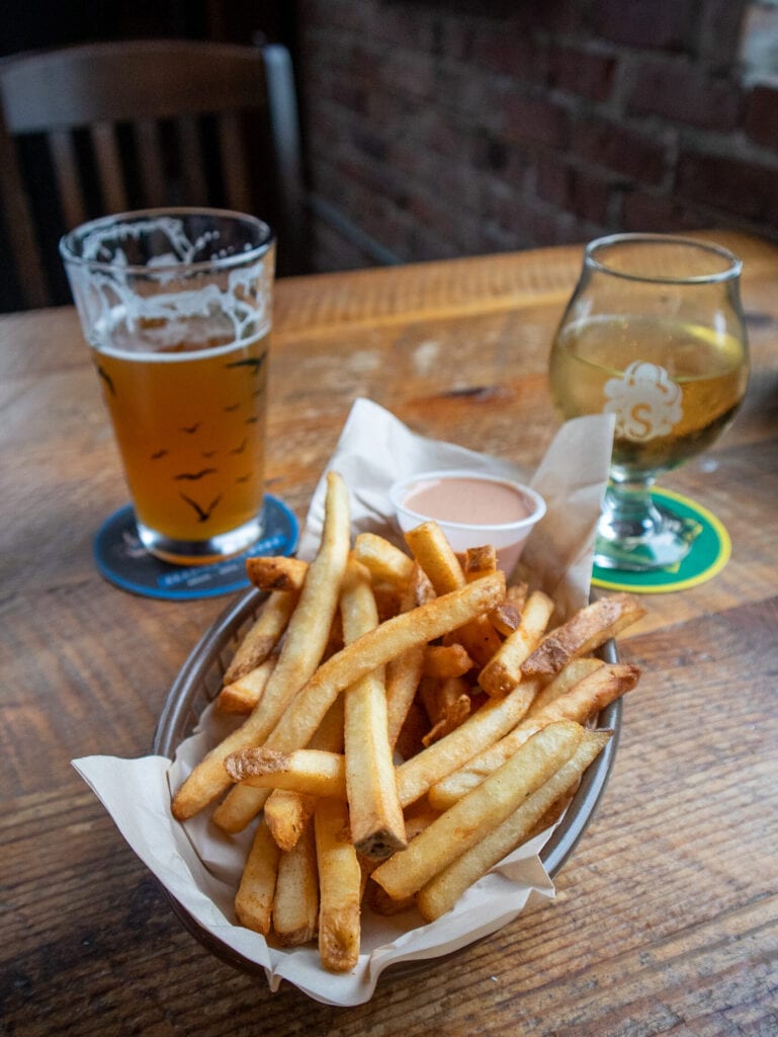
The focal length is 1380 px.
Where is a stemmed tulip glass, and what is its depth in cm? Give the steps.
Location: (652, 375)
Opposite edges: (639, 567), (661, 234)
Size in the image = sqrt((661 - 639)^2 + (567 - 234)^2) = 334 px
Real size ≈ 14.7 cm
Distance = focal length * real size / size in the image = 1380 * 14.7 / 334 = 60.7 cm
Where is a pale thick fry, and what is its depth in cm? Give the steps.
Location: (288, 664)
Opposite edges: (185, 817), (344, 484)
Size in the image = sqrt((344 - 185)^2 + (817 - 484)^2) = 369 px
Real size ≈ 13.1 cm
Distance = focal length * real size / size in the image = 1380 * 13.1 / 369 = 49.0 cm
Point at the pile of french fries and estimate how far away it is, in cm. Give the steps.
Location: (397, 729)
Opposite edges: (235, 911), (529, 584)
Size in the image = sqrt((529 - 235)^2 + (911 - 584)^2) = 440 px
Real size ≈ 14.8 cm
Distance = focal length * real size / size in the image = 1380 * 14.8 / 440 = 46.4 cm
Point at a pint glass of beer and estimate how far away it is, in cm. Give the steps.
Location: (181, 368)
Opposite edges: (160, 212), (209, 560)
Size in the image = sqrt((209 - 160)^2 + (560 - 212)^2) = 351 px
Real size ≈ 15.3 cm
Distance = focal length * real size / size in the image = 1380 * 15.3 / 351 = 60.2 cm
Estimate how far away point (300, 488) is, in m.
0.677
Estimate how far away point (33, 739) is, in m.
0.520
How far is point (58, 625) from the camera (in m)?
0.579
